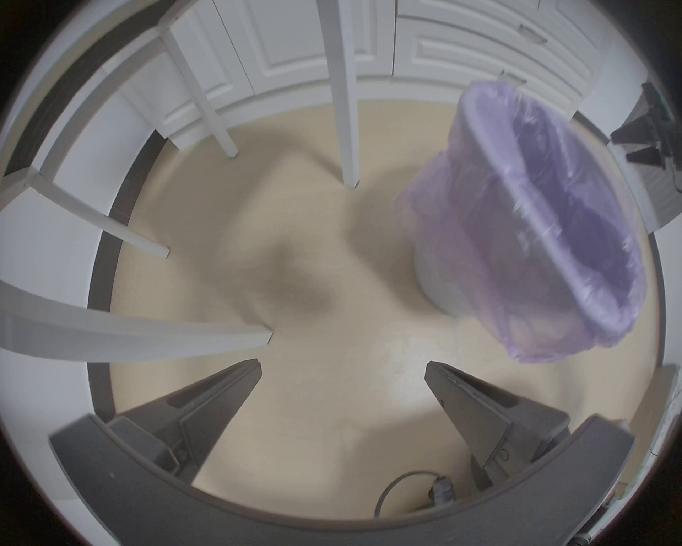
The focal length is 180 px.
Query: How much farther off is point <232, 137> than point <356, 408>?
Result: about 204 mm
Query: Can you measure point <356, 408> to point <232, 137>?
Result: about 783 mm
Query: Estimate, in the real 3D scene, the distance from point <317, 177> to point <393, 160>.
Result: about 176 mm
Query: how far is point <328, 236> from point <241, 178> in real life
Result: about 293 mm
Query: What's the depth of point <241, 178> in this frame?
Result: about 397 mm
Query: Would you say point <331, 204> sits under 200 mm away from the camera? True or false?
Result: false
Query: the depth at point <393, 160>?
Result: about 363 mm
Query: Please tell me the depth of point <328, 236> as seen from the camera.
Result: about 330 mm
